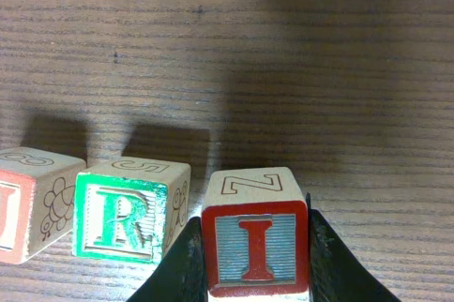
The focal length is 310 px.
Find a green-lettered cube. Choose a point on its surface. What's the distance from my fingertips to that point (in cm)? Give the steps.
Where the fingertips would meet: at (246, 243), depth ≈ 9.5 cm
Green-lettered cube: at (132, 189), depth ≈ 9.4 cm
Ahead = object depth - fingertip depth = 9.4 - 9.5 = -0.1 cm
Right of the fingertips ≈ -3.5 cm
Down from the fingertips ≈ -1.7 cm
Distance = √(ahead² + right² + down²) = √((-0.1)² + (-3.5)² + (-1.7)²) = 3.9 cm
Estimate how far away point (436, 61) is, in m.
0.115
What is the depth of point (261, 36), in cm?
11.8
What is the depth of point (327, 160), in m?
0.120
